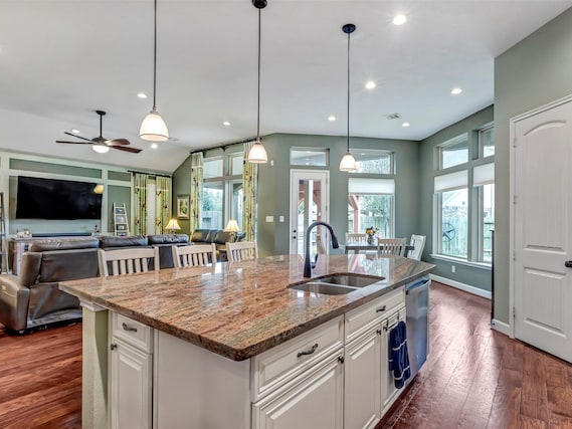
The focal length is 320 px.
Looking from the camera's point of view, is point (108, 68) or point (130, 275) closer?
point (130, 275)

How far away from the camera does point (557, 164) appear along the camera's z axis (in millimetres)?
2763

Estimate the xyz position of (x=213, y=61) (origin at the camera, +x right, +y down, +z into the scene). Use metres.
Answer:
(-0.84, -1.78, 3.71)

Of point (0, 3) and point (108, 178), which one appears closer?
point (0, 3)

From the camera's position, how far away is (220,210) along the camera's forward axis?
8351 millimetres

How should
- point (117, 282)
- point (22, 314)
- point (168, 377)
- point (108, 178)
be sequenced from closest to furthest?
point (168, 377) → point (117, 282) → point (22, 314) → point (108, 178)

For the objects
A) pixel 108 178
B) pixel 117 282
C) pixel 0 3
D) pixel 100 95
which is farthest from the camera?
pixel 108 178

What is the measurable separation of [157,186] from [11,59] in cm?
553

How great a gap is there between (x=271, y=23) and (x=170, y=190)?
745 cm

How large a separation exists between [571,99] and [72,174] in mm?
9251

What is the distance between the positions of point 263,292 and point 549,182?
2.88m

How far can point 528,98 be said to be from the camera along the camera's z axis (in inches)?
121

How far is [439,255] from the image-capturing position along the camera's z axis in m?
6.22

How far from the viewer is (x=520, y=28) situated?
2.93 m

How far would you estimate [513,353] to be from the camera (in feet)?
9.38

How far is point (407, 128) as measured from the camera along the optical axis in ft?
19.8

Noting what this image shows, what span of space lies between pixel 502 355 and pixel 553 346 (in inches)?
17.8

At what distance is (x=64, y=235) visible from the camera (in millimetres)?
7650

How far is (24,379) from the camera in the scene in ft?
8.21

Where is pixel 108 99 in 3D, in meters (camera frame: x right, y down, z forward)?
(-2.78, -1.80, 5.07)

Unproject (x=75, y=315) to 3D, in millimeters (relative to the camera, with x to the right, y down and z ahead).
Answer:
(-2415, 1171, 3740)

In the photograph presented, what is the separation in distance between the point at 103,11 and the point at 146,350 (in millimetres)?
2974

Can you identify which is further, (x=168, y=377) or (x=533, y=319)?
(x=533, y=319)
